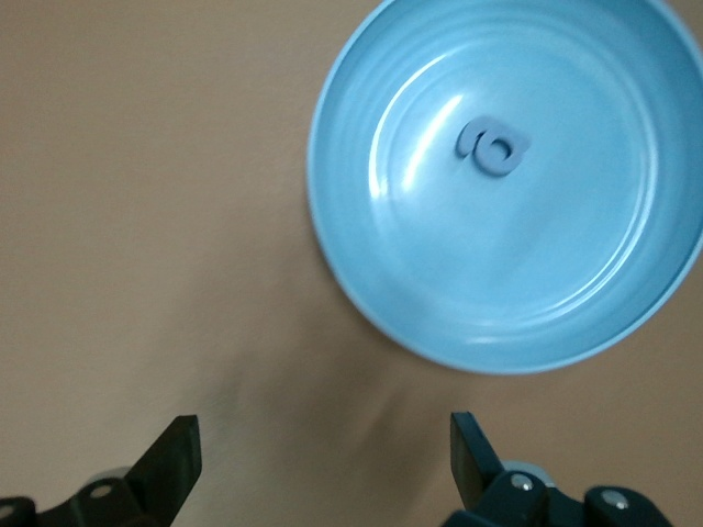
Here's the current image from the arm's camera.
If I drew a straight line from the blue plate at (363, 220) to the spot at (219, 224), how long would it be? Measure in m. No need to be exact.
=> approximately 0.08 m
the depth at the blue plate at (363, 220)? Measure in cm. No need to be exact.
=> approximately 22 cm
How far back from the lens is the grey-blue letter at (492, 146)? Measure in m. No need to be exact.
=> approximately 0.21 m
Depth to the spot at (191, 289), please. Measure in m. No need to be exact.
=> approximately 0.23 m
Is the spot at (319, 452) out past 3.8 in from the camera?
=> yes
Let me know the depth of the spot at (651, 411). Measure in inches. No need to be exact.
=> approximately 9 in
